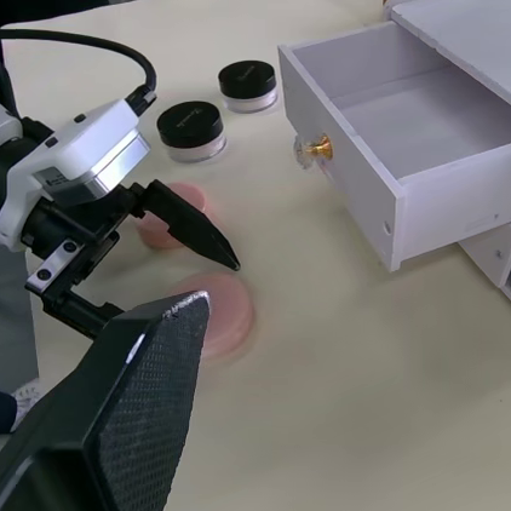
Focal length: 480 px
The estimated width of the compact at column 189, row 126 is 0.05 m.
